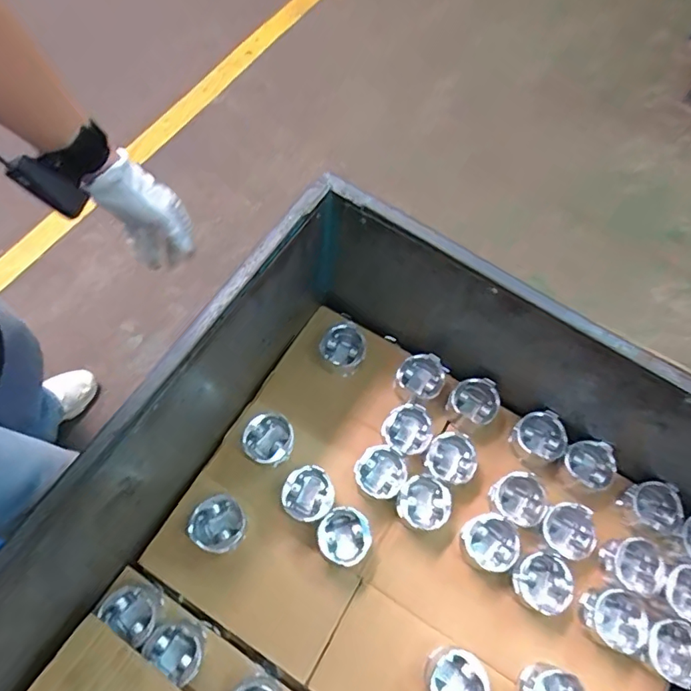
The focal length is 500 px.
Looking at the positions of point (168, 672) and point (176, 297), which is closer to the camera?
point (168, 672)

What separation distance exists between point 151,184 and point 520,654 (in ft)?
2.496

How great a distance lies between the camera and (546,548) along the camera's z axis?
692 millimetres

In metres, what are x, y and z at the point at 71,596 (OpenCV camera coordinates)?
(-0.324, 0.297, 0.591)

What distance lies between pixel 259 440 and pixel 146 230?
0.333 m

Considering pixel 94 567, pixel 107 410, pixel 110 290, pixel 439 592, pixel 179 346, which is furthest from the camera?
pixel 110 290

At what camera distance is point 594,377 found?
2.064ft

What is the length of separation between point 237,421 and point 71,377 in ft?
1.847

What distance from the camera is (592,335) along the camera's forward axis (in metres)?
0.574

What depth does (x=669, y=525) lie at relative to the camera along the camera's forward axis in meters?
0.731

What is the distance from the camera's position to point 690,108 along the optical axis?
2.031 meters

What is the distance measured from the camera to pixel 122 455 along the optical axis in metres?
0.516

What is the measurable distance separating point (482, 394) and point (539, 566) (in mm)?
254

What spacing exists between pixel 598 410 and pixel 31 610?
72.0 centimetres

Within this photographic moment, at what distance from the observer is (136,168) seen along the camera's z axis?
55.9cm

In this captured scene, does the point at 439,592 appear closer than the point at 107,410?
Yes

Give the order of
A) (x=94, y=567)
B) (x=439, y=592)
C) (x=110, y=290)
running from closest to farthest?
1. (x=94, y=567)
2. (x=439, y=592)
3. (x=110, y=290)

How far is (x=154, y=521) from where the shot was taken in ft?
2.335

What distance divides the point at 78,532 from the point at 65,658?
21.0cm

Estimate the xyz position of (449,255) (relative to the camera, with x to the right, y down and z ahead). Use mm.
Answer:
(125, -109, 605)

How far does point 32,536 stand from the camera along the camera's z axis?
46.8 cm

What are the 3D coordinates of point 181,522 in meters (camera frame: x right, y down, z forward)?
(-0.238, 0.257, 0.725)

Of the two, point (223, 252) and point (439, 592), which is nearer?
point (439, 592)
